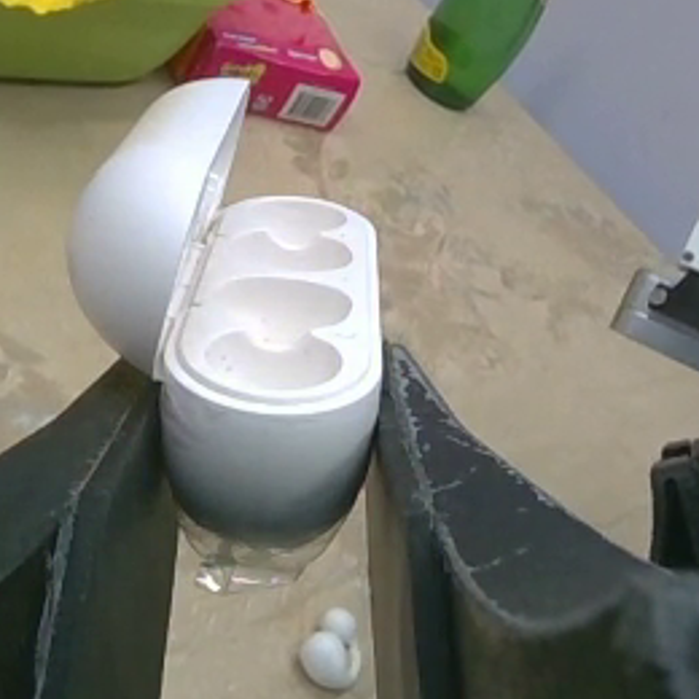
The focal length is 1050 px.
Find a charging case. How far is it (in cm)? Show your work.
Pixel: (245, 302)
Opposite edges: (149, 111), (348, 510)
Apparent span = √((348 − 149)² + (510 − 111)²) = 446 px
Physical span ≈ 5.0 cm
Distance from the camera = focal length × physical span / apparent span = 1050 × 5.0 / 446 = 11.8 cm
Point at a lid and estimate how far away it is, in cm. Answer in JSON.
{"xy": [149, 202], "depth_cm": 10.8}
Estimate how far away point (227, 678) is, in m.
0.34
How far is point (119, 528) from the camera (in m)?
0.09
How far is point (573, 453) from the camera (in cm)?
52.8
